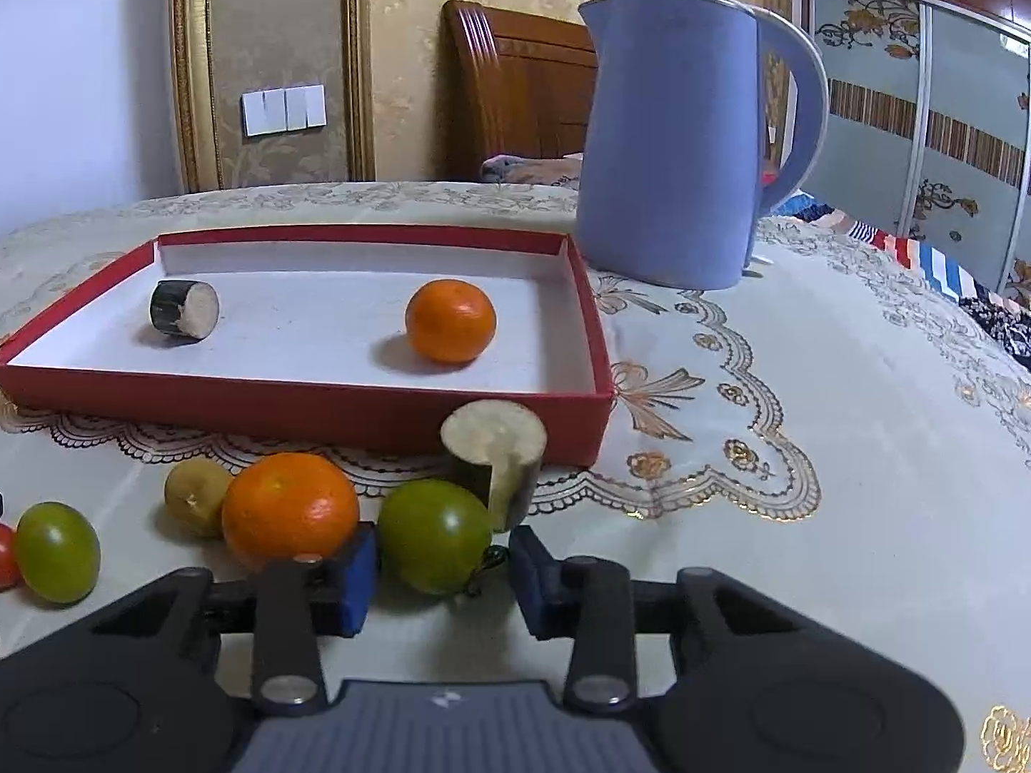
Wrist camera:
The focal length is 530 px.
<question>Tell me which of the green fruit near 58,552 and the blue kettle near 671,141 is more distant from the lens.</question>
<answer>the blue kettle</answer>
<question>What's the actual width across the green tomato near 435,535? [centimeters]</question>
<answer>3 centimeters</answer>
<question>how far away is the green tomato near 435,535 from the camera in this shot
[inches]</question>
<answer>6 inches</answer>
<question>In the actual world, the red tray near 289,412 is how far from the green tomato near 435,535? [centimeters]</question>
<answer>9 centimeters</answer>
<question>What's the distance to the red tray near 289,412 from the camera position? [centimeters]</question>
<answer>21 centimeters</answer>
